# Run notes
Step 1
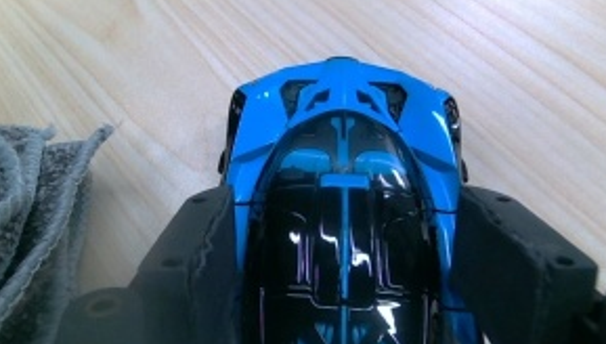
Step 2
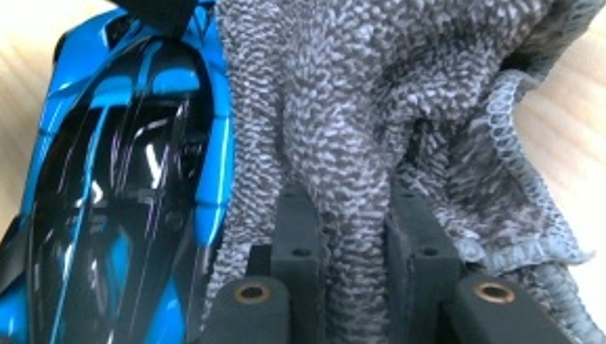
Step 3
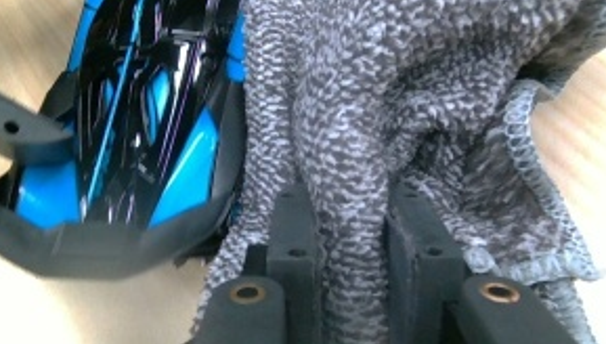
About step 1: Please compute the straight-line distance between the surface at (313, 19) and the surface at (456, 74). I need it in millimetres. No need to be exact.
approx. 62 mm

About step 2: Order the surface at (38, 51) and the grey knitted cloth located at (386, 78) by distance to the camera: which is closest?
the grey knitted cloth located at (386, 78)

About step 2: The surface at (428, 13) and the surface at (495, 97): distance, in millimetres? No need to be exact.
approx. 21 mm

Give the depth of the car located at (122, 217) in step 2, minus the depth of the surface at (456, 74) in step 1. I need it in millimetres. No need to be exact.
-67 mm

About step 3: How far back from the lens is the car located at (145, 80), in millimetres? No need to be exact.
approx. 121 mm

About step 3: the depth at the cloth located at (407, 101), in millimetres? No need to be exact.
approx. 87 mm

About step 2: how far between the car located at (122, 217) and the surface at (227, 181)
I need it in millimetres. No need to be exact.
approx. 25 mm

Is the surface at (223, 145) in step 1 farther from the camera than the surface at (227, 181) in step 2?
yep

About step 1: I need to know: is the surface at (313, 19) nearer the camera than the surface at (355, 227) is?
nope

